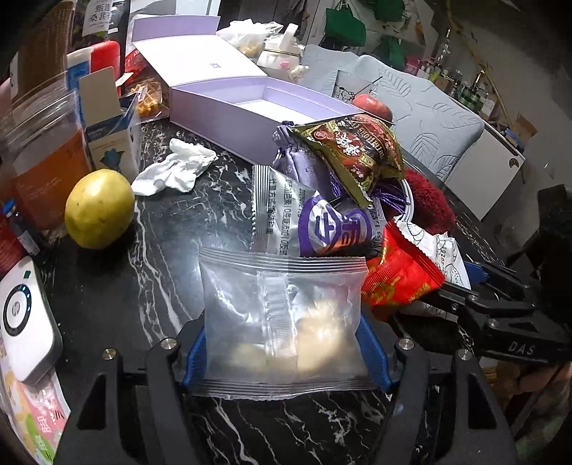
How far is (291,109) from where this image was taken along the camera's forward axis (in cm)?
37.5

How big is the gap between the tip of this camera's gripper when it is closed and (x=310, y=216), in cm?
5.2

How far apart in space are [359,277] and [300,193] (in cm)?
6.2

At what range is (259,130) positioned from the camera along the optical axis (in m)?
0.193

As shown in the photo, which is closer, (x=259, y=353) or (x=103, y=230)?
(x=259, y=353)

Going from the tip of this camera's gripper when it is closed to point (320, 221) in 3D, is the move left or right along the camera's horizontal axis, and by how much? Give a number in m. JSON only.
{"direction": "right", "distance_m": 0.022}

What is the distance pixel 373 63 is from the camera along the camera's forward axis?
1.575 feet

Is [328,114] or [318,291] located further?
[328,114]

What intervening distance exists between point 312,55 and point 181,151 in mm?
1051

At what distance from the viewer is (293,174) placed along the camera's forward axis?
161mm

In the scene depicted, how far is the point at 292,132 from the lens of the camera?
0.157m

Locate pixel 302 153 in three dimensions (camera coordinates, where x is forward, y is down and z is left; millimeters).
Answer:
(159, -68, -13)

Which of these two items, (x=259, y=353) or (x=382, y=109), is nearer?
(x=259, y=353)

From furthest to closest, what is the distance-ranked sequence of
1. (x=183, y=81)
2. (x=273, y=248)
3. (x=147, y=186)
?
(x=183, y=81) → (x=147, y=186) → (x=273, y=248)

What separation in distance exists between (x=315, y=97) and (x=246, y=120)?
0.733 ft

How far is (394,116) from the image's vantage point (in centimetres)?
51.2

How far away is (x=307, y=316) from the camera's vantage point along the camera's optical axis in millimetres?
94

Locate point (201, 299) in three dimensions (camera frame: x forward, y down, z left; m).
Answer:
(0.123, 0.035, 0.050)

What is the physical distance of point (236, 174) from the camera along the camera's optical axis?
0.208 metres

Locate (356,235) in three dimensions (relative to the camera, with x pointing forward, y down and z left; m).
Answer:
(0.134, -0.004, -0.046)

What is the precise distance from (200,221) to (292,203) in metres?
0.077

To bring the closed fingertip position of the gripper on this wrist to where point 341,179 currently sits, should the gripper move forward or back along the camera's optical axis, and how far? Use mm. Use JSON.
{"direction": "forward", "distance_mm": 19}

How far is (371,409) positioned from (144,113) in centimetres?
42.9

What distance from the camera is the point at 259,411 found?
0.089 metres

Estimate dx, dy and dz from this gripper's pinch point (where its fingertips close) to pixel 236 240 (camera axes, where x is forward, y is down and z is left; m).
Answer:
(0.026, -0.036, 0.035)

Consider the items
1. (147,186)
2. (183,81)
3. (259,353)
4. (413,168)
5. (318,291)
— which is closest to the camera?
(259,353)

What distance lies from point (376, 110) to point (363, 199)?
27.2 cm
